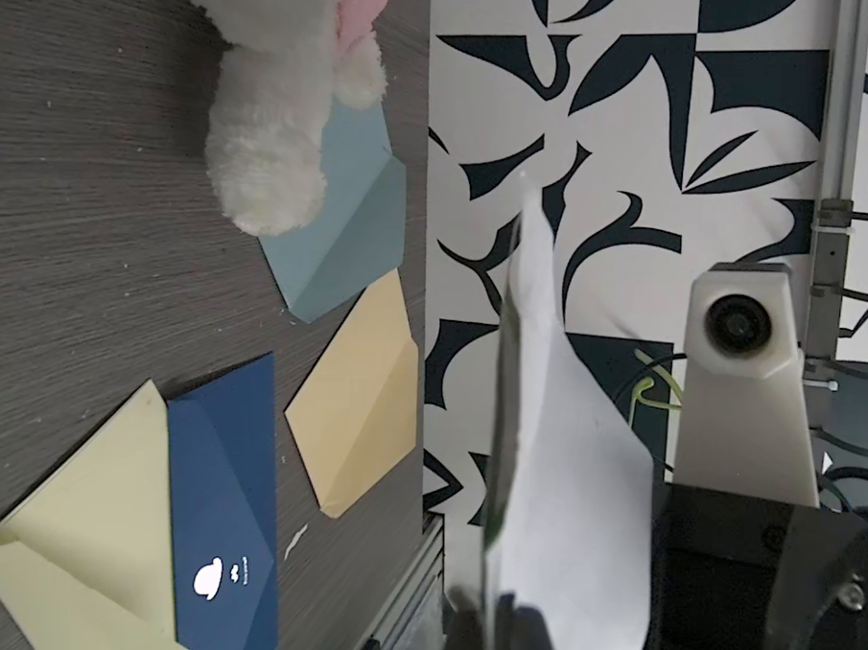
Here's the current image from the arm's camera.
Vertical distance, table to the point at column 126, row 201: 0 millimetres.
